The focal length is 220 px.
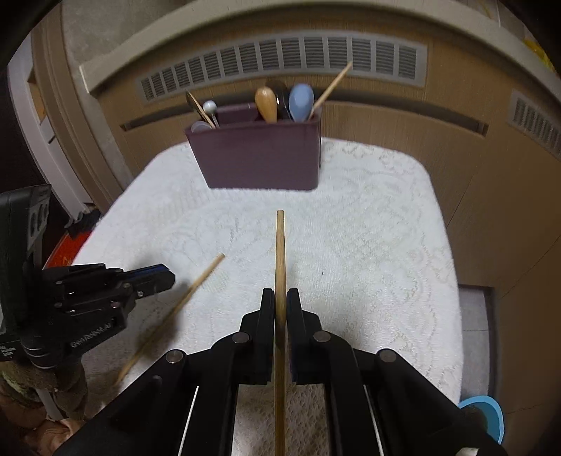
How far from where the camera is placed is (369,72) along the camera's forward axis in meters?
0.24

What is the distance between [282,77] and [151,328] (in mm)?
410

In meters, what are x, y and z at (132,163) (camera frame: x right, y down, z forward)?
(-0.474, -0.240, 0.548)

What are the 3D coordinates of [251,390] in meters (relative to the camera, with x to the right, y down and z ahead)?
(-0.023, 0.128, 0.147)

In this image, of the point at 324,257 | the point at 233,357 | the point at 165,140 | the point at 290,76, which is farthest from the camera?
the point at 165,140

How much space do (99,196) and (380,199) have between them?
764 millimetres

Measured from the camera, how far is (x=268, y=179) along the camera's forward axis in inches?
11.48

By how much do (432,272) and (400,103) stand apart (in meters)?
0.28

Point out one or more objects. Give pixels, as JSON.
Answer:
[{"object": "thin wooden chopstick", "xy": [279, 252]}]

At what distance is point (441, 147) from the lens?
28.8 cm

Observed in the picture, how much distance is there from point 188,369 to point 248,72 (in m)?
0.41

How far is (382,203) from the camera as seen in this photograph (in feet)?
0.86

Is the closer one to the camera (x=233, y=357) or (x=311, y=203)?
(x=233, y=357)

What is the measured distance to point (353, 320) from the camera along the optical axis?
0.18m

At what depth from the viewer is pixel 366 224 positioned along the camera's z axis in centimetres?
24.4

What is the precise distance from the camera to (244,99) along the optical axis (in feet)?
1.13

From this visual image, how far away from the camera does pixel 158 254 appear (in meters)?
0.25

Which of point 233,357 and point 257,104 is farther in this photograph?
point 257,104
